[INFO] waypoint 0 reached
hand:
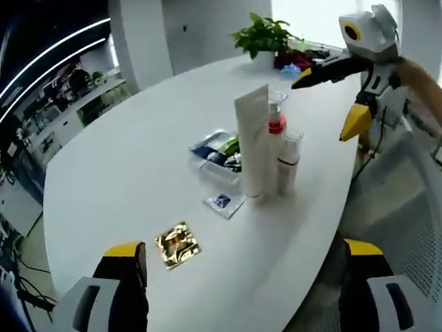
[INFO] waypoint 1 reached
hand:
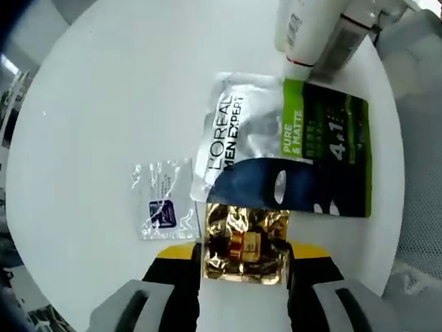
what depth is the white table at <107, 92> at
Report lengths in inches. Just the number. 6.5
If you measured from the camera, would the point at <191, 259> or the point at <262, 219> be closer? point at <191, 259>
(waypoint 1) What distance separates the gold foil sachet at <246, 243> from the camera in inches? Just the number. 4.7
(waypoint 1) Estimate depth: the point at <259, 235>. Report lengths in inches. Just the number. 4.7
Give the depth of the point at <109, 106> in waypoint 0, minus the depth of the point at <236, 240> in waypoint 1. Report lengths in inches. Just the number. 111.0
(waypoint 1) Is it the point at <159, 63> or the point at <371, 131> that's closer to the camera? point at <371, 131>
